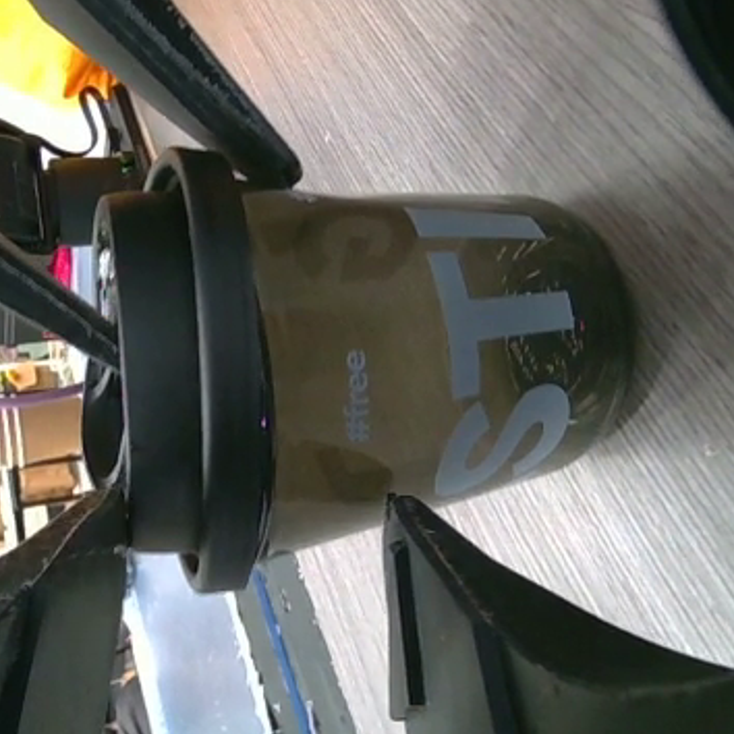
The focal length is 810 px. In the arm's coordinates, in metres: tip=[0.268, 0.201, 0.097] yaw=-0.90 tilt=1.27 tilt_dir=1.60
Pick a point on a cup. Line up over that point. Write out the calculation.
Cup: pixel (332, 353)
Where the gripper would land: (459, 482)
Gap right in the picture ≈ 0.013 m (measured parallel to the ground, though from here the point appears left of the landing spot)
Gap up in the picture ≈ 0.031 m
Picture right, in the arm's axes = (cos(yaw), sin(yaw)) = (cos(-0.90), sin(-0.90)) = (0.622, -0.783)
Picture up, in the arm's axes = (-sin(yaw), cos(yaw)) = (0.783, 0.622)
Move = gap right · picture right + gap up · picture up = 0.013 · (0.622, -0.783) + 0.031 · (0.783, 0.622) = (0.032, 0.009) m
Goal = tip + move = (0.268, 0.201) + (0.032, 0.009) = (0.300, 0.210) m
Distance to move = √(0.032² + 0.009²) = 0.033 m
Lined up already (within 0.02 m)? 0.033 ≥ 0.02, so no
